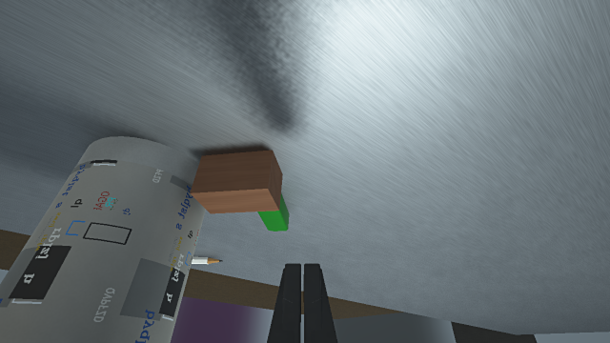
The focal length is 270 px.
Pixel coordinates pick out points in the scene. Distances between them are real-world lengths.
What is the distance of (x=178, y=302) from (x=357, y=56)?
0.136 m

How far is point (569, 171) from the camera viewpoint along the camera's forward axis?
149mm

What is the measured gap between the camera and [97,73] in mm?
107

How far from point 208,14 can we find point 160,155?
0.079m

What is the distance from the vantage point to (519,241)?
0.234 metres

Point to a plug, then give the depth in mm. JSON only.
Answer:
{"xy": [276, 218], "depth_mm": 179}

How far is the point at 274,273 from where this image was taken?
1.146 feet

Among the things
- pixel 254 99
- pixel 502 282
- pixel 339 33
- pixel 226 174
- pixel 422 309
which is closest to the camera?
pixel 339 33

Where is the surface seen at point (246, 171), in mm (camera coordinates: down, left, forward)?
(0, 30, 138)

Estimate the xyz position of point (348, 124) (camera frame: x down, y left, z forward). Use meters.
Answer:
(-0.022, -0.020, 0.126)

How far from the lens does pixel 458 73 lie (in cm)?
10.2

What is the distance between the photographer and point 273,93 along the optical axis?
0.113 metres

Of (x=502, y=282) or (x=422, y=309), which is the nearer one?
(x=502, y=282)

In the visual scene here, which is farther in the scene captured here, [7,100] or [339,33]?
[7,100]

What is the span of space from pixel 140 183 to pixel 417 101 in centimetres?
12.9

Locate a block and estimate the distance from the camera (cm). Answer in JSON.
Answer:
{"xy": [238, 182], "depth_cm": 13.4}

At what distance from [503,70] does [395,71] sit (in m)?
0.039

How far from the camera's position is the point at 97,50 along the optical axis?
0.325 feet

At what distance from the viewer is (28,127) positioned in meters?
0.134
